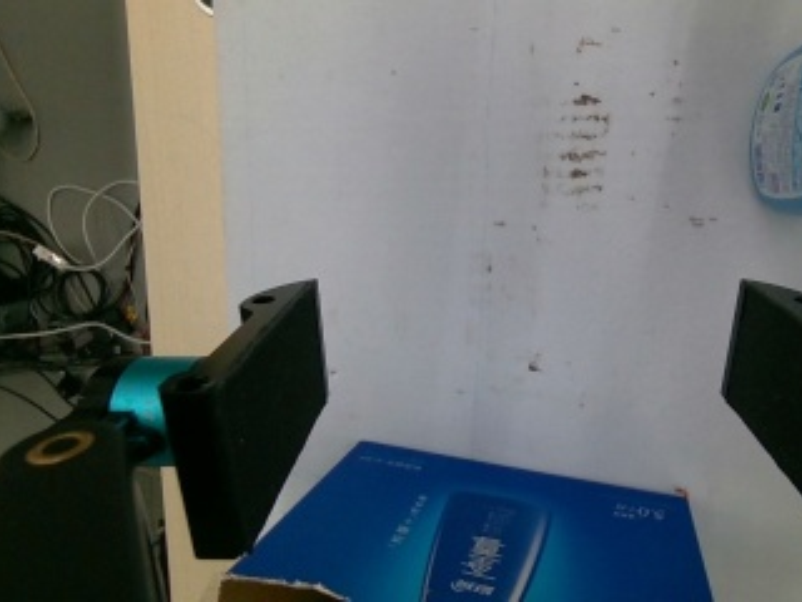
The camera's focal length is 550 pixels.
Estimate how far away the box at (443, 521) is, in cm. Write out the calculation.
True size ≈ 25.6 cm
Edges: (281, 521), (690, 521)
Size in pixels = 690 - 281 = 409 px
Distance from the camera = focal length × true size / size in pixels = 550 × 25.6 / 409 = 34.4 cm
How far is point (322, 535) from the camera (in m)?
0.31
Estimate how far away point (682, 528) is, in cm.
34.4
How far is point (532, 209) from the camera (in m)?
0.36
